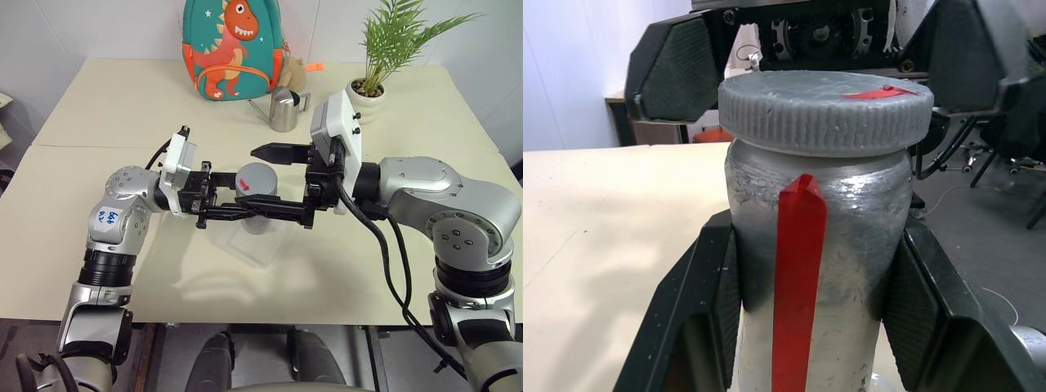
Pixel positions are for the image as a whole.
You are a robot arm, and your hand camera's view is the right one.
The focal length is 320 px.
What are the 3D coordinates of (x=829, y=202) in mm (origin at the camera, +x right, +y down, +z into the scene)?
(9, 1, 62)

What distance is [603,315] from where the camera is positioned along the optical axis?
0.297 m

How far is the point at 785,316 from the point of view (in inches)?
2.83

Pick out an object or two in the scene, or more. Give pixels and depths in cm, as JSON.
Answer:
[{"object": "silvery jar", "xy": [850, 237], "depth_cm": 6.4}]

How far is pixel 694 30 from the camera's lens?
0.092 metres

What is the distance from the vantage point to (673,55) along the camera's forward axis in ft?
0.269

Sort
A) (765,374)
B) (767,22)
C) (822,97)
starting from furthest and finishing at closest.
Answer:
(767,22) > (765,374) > (822,97)

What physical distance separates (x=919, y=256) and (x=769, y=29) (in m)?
0.093

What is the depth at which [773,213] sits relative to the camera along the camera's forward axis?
65mm

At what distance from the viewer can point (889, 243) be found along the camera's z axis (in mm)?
70

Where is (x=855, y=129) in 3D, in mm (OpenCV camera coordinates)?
(13, -12, 57)

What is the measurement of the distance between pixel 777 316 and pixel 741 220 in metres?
0.023

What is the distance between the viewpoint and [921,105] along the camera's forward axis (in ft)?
0.201

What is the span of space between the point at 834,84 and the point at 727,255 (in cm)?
4.4

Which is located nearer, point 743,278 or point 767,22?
point 743,278

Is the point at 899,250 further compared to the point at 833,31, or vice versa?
the point at 833,31

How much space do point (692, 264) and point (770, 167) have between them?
0.085ft

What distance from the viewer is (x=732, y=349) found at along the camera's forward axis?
7.1 cm
